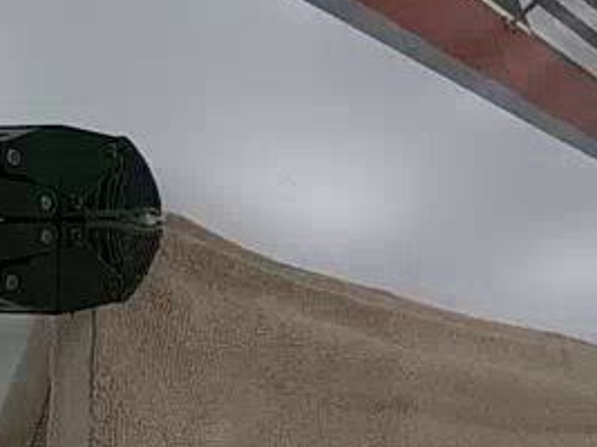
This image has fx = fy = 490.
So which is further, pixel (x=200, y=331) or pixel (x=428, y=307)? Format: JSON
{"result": "pixel (x=428, y=307)"}
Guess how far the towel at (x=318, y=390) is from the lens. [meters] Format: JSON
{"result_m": 0.282}
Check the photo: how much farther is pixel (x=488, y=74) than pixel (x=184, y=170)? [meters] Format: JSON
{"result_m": 2.341}
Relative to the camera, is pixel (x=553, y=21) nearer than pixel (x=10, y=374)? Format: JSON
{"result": false}
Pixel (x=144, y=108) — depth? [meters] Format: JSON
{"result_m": 0.318}
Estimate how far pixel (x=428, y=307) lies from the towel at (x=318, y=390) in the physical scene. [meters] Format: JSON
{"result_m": 0.120}
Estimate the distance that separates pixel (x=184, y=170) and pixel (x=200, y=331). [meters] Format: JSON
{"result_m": 0.107}
